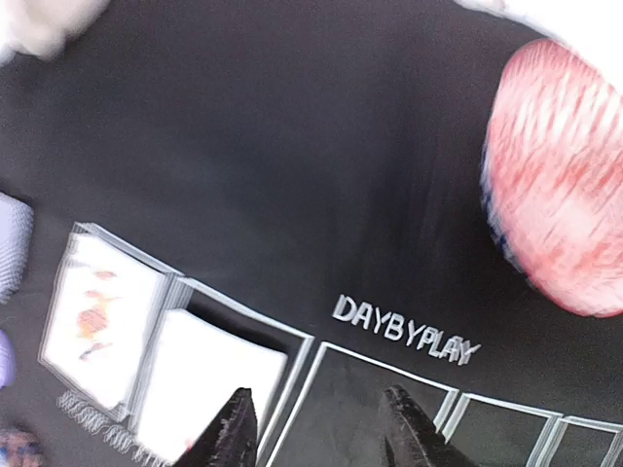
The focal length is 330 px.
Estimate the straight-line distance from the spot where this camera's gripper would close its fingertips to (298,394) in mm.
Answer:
70

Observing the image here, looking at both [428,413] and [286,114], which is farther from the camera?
[286,114]

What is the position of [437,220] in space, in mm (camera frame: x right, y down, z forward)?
(65, -6, 166)

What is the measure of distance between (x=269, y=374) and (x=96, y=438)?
134mm

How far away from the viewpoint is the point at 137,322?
0.166m

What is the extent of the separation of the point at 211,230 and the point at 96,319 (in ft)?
0.310

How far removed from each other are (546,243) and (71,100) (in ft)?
1.018

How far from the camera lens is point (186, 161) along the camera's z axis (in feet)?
0.593

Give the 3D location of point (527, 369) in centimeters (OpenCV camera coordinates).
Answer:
(12.0, 7.7, 14.9)

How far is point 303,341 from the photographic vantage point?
160 mm

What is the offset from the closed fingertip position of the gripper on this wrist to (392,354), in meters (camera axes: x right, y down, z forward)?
(0.039, 0.009, 0.063)

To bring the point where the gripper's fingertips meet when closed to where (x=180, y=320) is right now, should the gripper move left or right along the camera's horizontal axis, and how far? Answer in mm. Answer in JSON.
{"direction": "left", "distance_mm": 73}

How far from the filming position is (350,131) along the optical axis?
0.177 m

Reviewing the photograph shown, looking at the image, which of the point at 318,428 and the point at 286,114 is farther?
the point at 286,114

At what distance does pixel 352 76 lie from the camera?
183mm

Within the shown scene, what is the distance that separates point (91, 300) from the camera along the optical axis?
0.170m

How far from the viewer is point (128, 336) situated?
6.51 inches

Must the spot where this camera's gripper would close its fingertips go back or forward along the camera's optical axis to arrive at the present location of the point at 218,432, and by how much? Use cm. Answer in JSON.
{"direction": "back", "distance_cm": 2.7}

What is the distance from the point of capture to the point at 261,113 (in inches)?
7.17

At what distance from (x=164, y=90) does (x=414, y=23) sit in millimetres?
173

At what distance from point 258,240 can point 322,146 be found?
0.200 ft

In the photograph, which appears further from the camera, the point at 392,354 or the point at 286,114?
the point at 286,114

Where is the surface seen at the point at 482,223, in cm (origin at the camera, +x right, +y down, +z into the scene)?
(9.1, -0.5, 16.4)

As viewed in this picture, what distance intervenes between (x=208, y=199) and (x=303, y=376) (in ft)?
0.347

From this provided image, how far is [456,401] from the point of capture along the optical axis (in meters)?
0.149
